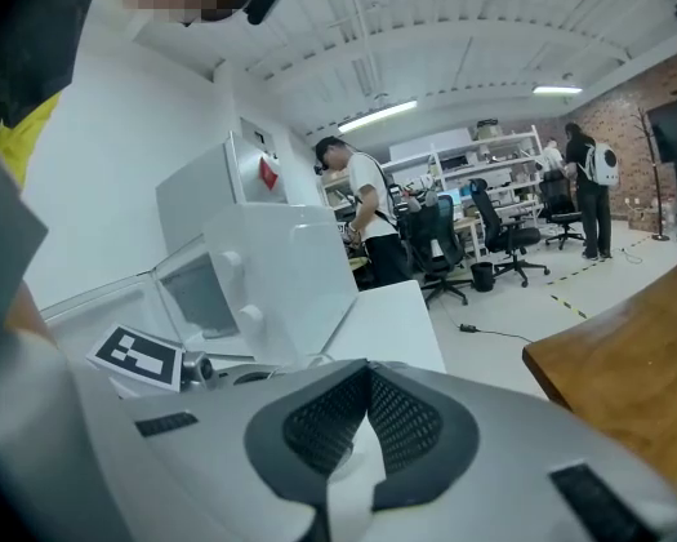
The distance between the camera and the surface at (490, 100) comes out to 2.24m.
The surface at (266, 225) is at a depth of 0.26m.
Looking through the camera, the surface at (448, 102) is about 2.52m away.
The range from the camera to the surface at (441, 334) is 1.39m.
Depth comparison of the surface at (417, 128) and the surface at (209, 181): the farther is the surface at (417, 128).
